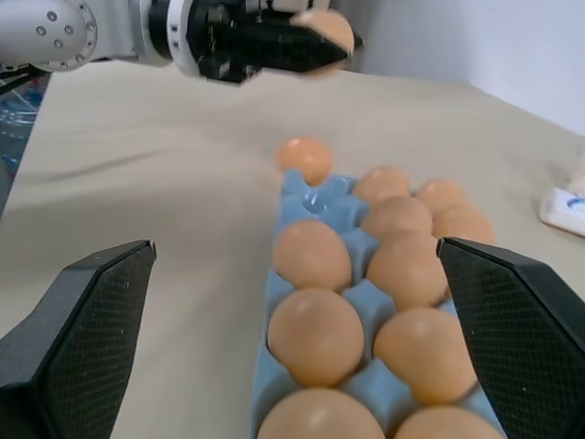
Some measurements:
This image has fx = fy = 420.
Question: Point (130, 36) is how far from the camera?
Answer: 11.0 inches

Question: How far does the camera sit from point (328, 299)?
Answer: 7.0 inches

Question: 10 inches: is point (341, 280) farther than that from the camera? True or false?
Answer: False

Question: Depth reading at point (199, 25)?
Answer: 10.2 inches

